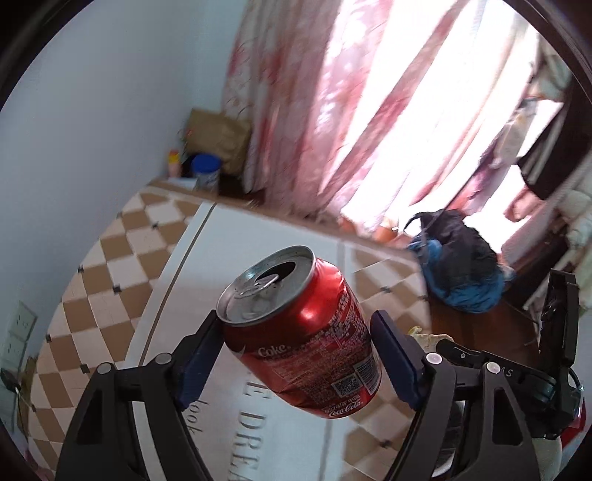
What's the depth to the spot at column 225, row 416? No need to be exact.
About 8 in from the camera.
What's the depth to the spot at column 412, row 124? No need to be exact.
About 27 in from the camera.
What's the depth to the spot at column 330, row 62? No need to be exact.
About 21 in from the camera.
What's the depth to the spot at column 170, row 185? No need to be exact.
About 15 in from the camera.
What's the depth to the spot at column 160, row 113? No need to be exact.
About 24 in from the camera.
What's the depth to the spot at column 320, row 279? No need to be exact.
About 4 in from the camera.
